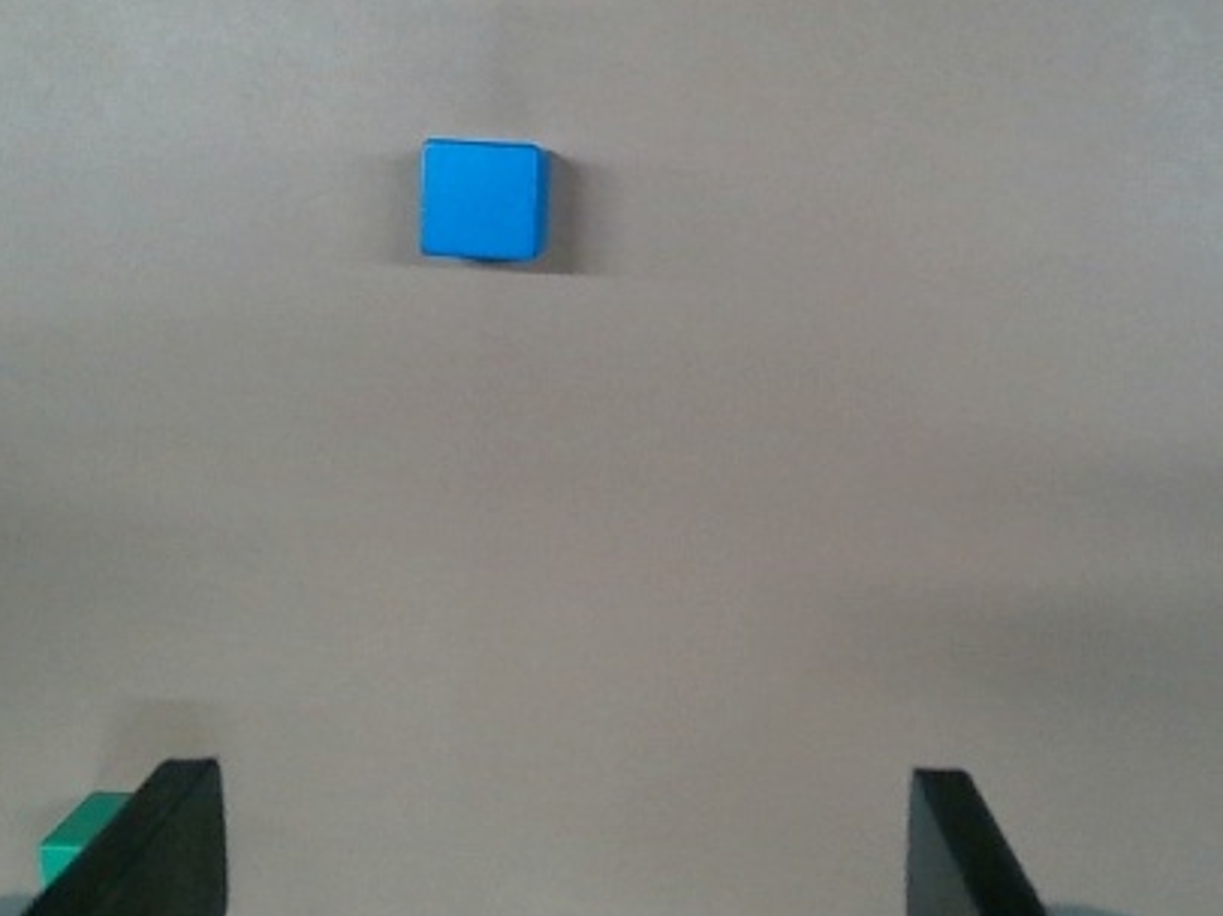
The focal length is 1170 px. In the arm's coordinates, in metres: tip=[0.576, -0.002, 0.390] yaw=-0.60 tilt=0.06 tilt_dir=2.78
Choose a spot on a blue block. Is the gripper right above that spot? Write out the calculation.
Blue block: at (483, 188)
Spot straight below the gripper: (673, 391)
Gap right in the picture: about -0.077 m
Gap up in the picture: about 0.094 m
Picture right, in the arm's axes = (cos(yaw), sin(yaw)) = (cos(-0.60), sin(-0.60)) = (0.825, -0.565)
Picture up, in the arm's axes = (-sin(yaw), cos(yaw)) = (0.565, 0.825)
Move = gap right * picture right + gap up * picture up = -0.077 * (0.825, -0.565) + 0.094 * (0.565, 0.825) = (-0.010, 0.121) m
Goal = tip + move = (0.576, -0.002) + (-0.010, 0.121) = (0.566, 0.119) m
Distance to move = sqrt((-0.010)^2 + 0.121^2) = 0.121 m
Lined up (within 0.02 m)? 0.121 >= 0.02, so no
